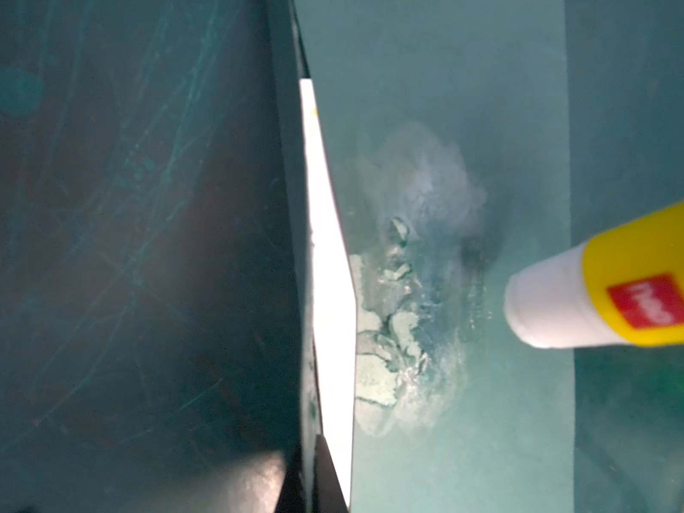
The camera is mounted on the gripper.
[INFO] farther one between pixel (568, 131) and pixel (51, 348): pixel (568, 131)
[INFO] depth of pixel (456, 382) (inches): 4.5
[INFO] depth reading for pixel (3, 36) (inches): 2.7
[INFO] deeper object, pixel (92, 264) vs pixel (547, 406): pixel (547, 406)
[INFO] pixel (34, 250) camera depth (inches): 2.8
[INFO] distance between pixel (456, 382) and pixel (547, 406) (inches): 1.9
